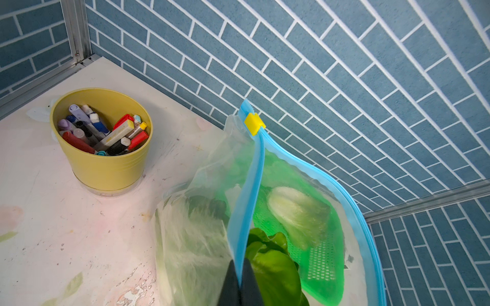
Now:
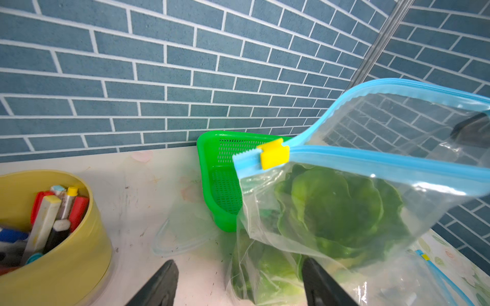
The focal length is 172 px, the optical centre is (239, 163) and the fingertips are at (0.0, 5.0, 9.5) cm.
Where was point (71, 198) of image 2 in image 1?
[140, 129]
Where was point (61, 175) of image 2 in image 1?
[144, 111]
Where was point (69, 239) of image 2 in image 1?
[125, 156]
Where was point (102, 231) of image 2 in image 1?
[143, 159]
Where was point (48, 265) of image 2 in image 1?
[106, 162]
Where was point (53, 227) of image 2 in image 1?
[121, 139]
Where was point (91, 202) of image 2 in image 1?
[148, 140]
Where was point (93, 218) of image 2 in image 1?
[143, 151]
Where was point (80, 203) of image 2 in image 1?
[142, 136]
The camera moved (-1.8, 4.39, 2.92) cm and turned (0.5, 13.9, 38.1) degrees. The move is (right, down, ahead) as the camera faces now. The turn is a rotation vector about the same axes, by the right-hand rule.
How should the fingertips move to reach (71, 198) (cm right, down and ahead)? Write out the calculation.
Same point in image 1: (140, 129)
Lens distortion: small, but non-square pixels can throw off triangulation
Depth by eye ≈ 20.4 cm
Right of the camera ≈ -20.0 cm
Down from the camera ≈ 3.7 cm
Offset = (right, down, depth) - fingertips = (-20.0, 3.7, 20.4) - (0.0, 5.0, 9.5) = (-20.0, -1.3, 10.9) cm
Between the fingers? no
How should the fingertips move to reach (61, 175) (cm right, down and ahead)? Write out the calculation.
Same point in image 1: (144, 111)
Lens distortion: small, but non-square pixels can throw off triangulation
Depth by eye ≈ 20.0 cm
Right of the camera ≈ -20.8 cm
Down from the camera ≈ 1.2 cm
Offset = (right, down, depth) - fingertips = (-20.8, 1.2, 20.0) - (0.0, 5.0, 9.5) = (-20.8, -3.8, 10.5) cm
Between the fingers? no
